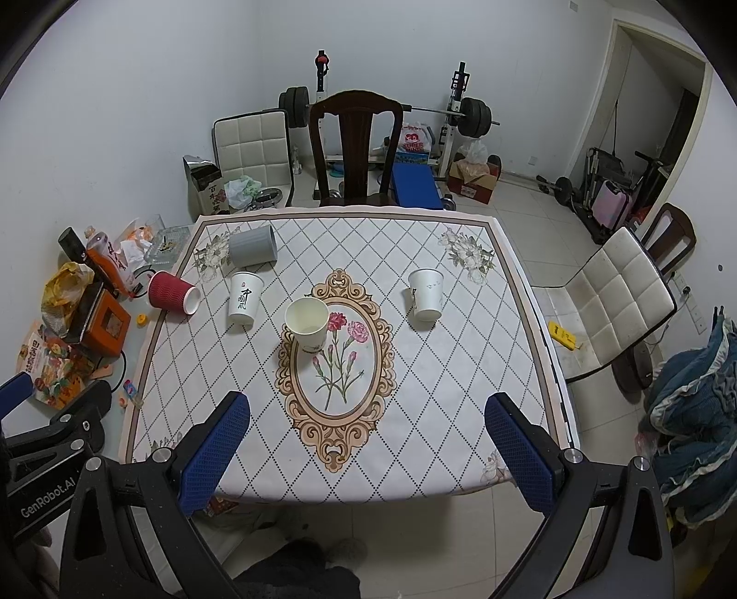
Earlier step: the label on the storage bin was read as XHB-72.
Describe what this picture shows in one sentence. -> Several cups, some upright and some on their sides, are on a table with a patterned floral cover, with chairs and exercise equipment around the room.
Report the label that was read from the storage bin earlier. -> The storage bin's label was read as XHB-72.
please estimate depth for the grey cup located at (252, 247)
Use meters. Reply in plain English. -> Somewhere near 0.581 m.
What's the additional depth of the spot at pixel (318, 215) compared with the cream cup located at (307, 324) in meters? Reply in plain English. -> 0.285 m farther.
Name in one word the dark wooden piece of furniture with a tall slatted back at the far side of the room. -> Chair
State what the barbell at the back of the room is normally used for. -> It is normally used for weightlifting.
